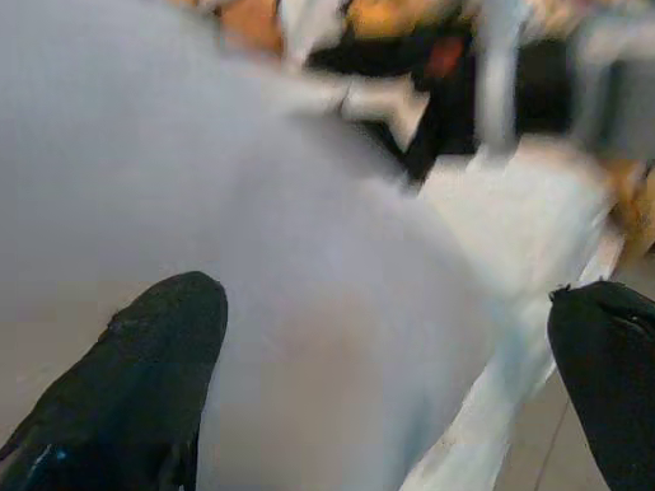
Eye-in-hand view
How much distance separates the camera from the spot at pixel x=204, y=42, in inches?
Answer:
18
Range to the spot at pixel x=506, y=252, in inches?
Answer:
16
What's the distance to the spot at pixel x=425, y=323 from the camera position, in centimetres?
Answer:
34
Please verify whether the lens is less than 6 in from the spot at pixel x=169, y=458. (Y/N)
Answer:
Y.
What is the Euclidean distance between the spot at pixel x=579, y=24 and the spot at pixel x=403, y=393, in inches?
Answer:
8
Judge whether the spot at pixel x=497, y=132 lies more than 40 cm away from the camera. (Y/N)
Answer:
N.
